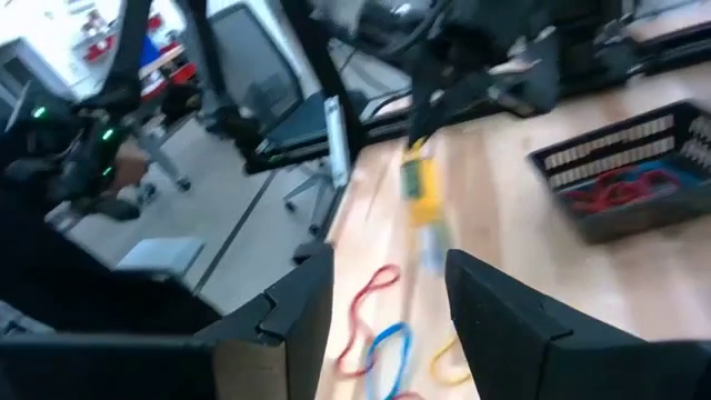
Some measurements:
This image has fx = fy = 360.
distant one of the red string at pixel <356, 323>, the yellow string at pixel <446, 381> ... The red string
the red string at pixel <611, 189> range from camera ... 0.363 m
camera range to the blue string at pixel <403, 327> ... 0.352 m
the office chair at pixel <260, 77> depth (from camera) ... 2.052 m
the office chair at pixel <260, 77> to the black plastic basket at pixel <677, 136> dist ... 2.010 m
